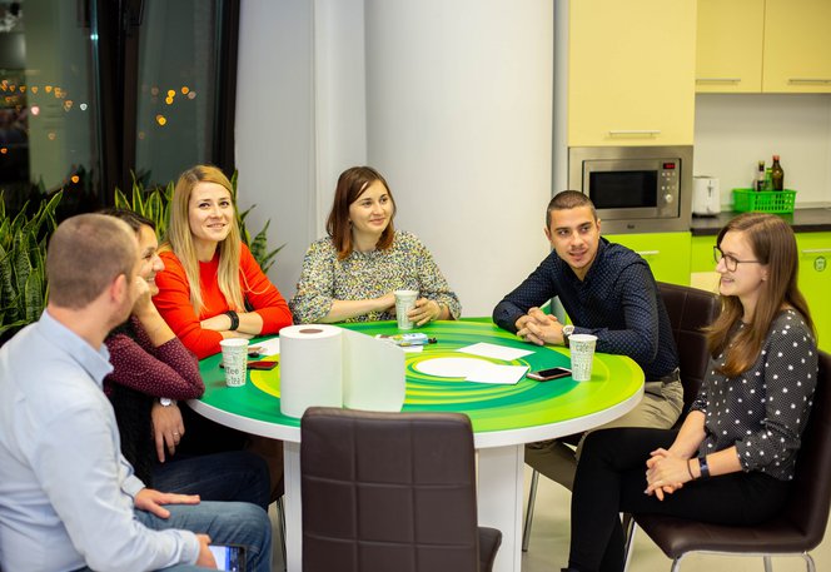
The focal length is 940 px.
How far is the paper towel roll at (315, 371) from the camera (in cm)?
223.0
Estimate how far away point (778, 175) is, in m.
5.391
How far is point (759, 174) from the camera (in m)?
5.402
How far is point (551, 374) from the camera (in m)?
2.584
